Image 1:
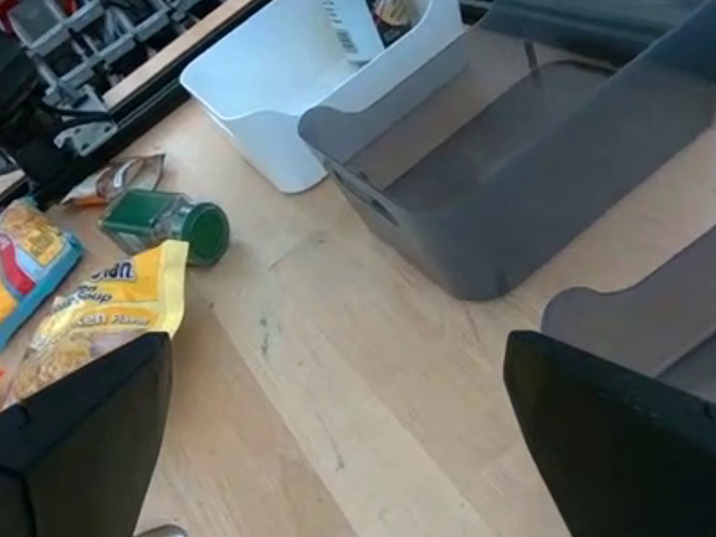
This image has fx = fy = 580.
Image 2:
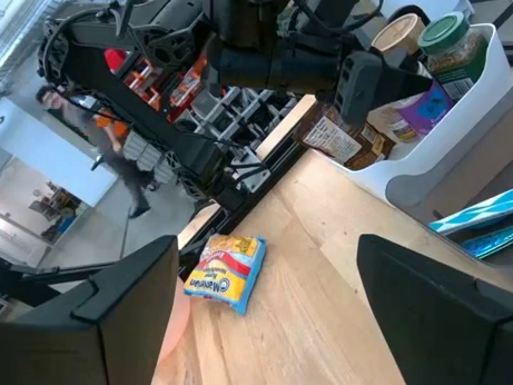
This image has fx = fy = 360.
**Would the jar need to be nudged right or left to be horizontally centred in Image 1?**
right

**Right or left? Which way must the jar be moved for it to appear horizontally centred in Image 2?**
left

